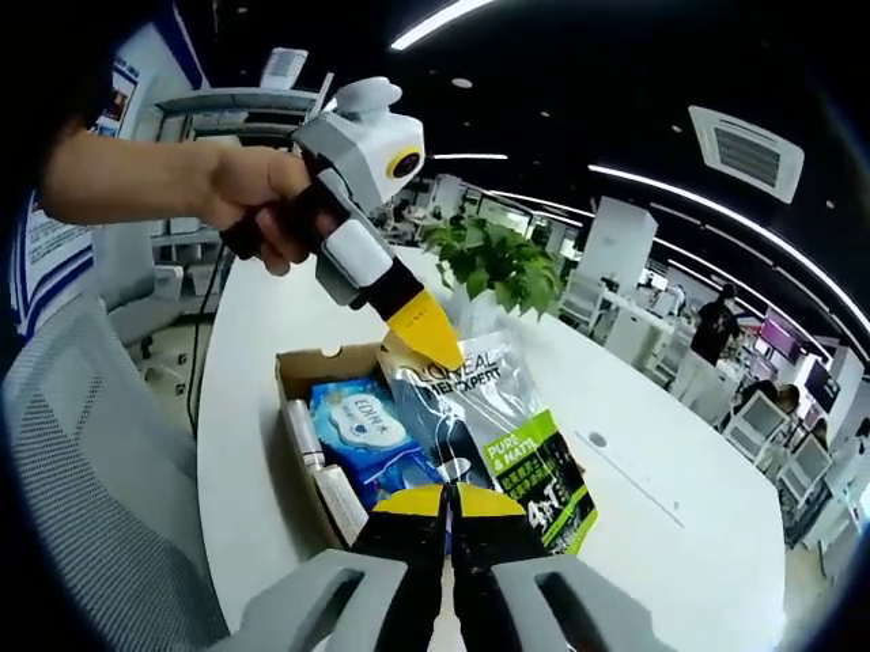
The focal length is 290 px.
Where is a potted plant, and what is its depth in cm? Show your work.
Position in the image: (503, 270)
Edges: (478, 217), (509, 312)
Size in the image = √((509 - 478)² + (312 - 217)²) = 100 px
Actual size ≈ 24.3 cm
Depth = focal length · actual size / size in the image = 290 · 24.3 / 100 = 70.5 cm
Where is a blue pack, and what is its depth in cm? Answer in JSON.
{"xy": [360, 433], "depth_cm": 30.2}
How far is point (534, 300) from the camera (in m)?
0.681
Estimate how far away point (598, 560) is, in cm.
24.2
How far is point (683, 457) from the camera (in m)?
0.465
